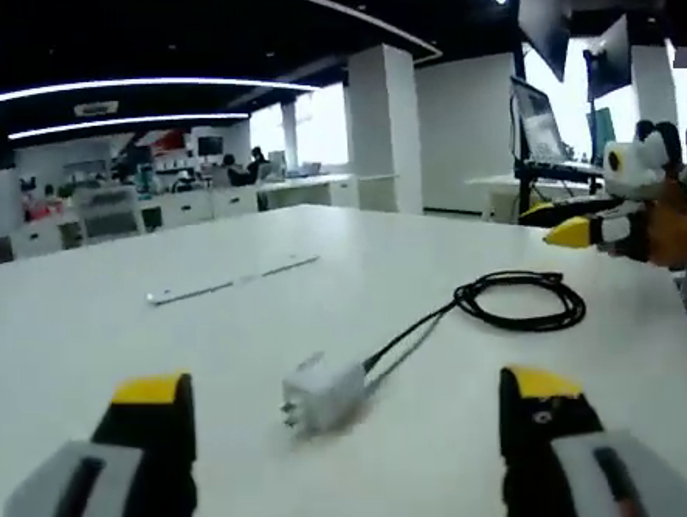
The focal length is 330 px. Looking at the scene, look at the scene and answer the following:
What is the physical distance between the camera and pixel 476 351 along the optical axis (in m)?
0.261

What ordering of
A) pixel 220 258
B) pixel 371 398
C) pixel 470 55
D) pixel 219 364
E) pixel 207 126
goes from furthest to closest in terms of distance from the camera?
pixel 207 126
pixel 470 55
pixel 220 258
pixel 219 364
pixel 371 398

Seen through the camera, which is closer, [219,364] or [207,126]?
[219,364]

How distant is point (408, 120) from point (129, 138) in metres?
5.035

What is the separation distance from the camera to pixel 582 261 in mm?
424

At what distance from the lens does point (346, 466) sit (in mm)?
160

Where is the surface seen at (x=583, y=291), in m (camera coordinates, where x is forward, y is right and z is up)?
(0.329, 0.302, -0.050)

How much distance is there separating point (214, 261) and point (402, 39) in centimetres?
470.6

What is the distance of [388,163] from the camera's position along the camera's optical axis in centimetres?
441.7

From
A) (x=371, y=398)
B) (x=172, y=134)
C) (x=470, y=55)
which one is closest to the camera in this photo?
(x=371, y=398)

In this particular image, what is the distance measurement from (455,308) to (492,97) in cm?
514.6

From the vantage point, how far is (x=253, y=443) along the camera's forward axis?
7.00 inches

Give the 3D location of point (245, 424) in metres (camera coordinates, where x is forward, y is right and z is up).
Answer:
(0.194, -0.065, -0.114)

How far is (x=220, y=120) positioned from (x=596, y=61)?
6.352 m

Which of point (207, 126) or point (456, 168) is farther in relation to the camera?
point (207, 126)

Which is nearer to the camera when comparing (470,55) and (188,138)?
(470,55)

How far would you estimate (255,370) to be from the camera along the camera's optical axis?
0.843 feet

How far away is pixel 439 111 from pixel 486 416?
567.8cm

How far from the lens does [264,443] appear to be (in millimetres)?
178

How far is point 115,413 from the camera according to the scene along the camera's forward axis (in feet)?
0.228

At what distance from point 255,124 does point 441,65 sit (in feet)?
12.421

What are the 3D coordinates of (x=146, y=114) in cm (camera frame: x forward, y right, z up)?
(479.2, -366.5, 256.5)

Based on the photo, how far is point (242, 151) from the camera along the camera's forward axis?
20.132ft
